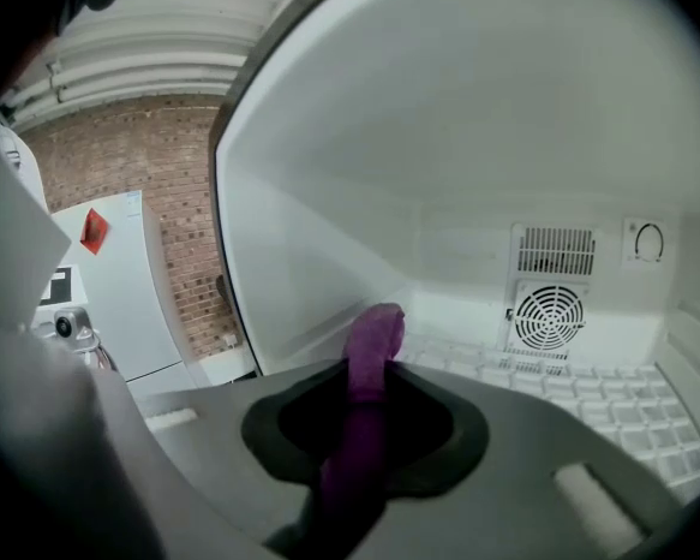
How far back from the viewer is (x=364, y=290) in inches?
6.20

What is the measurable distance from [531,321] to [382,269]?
6.75 inches

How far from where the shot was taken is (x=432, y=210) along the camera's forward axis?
190 millimetres

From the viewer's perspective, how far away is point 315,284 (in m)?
0.118

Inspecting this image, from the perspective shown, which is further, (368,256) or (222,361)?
(222,361)

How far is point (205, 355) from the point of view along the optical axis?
1.178 metres

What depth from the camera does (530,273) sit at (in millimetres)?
138

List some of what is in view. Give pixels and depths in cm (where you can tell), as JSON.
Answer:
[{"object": "gridded floor", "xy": [579, 391]}, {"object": "dial", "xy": [647, 243]}, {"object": "round fan vent", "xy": [552, 317]}, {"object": "cloth", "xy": [371, 356], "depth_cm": 9.7}]

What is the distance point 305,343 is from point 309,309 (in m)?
0.023

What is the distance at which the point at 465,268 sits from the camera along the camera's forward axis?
0.184m

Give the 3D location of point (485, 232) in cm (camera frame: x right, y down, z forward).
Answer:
(14.4, -5.0, 15.9)

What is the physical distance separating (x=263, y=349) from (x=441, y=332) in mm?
219

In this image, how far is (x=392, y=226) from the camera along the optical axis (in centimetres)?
17.5

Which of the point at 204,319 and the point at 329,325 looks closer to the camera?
the point at 329,325

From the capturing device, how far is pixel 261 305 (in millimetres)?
94

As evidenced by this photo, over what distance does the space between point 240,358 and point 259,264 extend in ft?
5.407

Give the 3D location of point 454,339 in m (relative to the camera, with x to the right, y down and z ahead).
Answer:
(0.140, 0.082, 0.217)

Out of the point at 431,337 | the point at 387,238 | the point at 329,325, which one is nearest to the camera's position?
the point at 329,325
